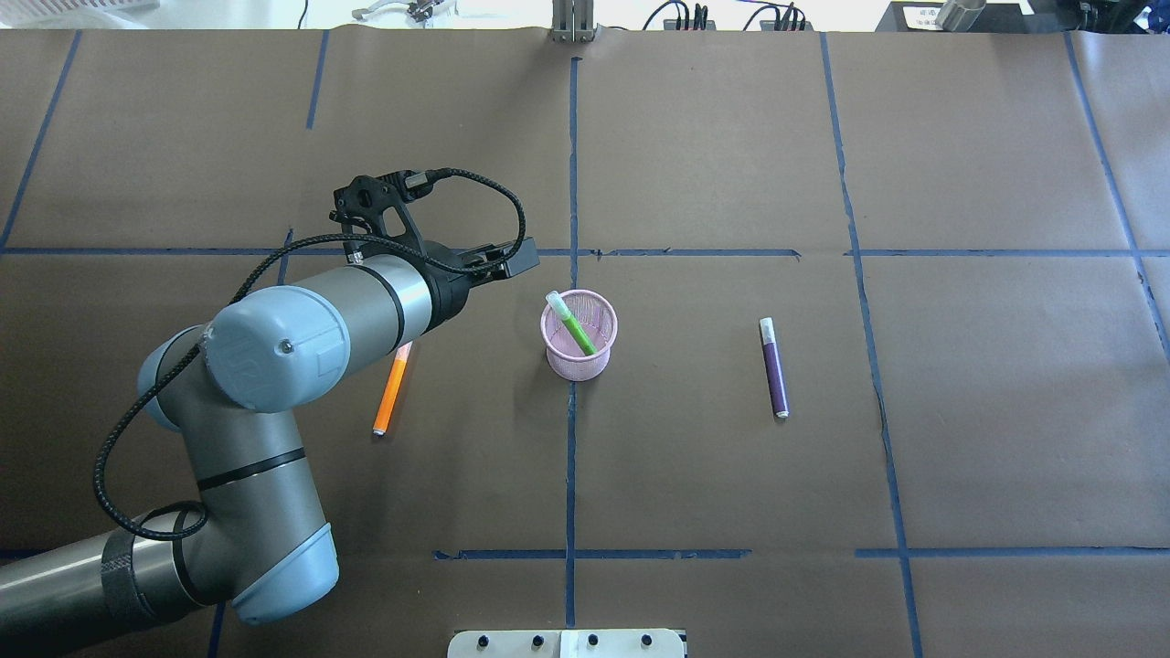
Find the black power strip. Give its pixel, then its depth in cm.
(682, 21), 113.5 cm
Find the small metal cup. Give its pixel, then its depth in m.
(958, 15), 1.074 m
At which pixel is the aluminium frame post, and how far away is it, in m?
(572, 20), 0.992 m
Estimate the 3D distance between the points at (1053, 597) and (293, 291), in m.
0.871
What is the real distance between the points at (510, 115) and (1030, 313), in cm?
79.0
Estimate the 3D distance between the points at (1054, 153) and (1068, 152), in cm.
2.4
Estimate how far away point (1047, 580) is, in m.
0.751
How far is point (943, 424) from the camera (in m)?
0.817
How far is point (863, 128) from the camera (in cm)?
97.6
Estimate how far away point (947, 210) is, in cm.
92.9
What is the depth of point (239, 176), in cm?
93.5
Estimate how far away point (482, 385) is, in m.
0.830
